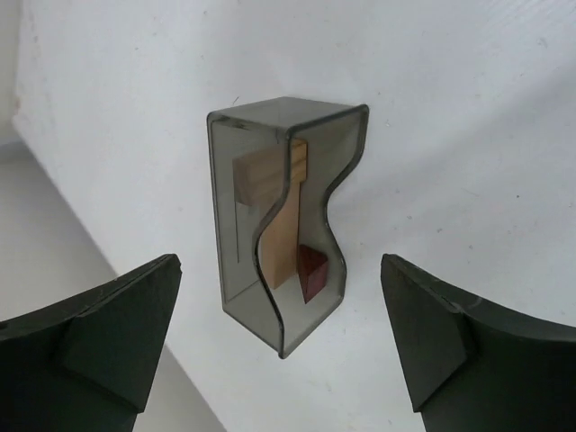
**the dark translucent bin at (266, 128) less than 6 centimetres from the end effector fingertips
Answer in JSON.**
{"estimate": false}

